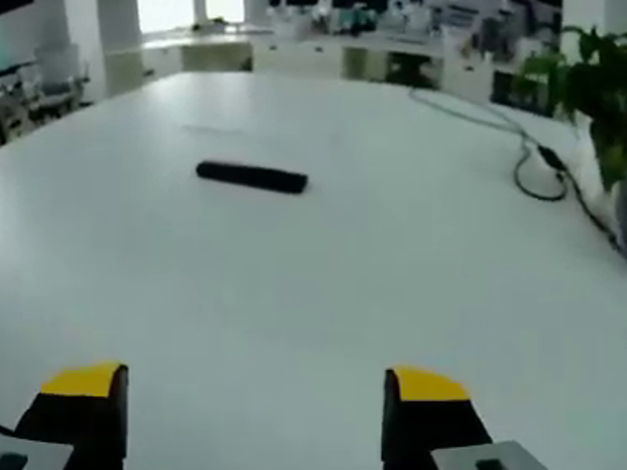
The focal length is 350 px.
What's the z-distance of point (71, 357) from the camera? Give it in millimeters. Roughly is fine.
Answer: Approximately 205 mm.
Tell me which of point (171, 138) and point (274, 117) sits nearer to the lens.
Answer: Point (171, 138).
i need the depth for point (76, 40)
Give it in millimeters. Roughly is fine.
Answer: Approximately 2845 mm.
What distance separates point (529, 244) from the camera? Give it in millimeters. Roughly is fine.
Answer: Approximately 361 mm.
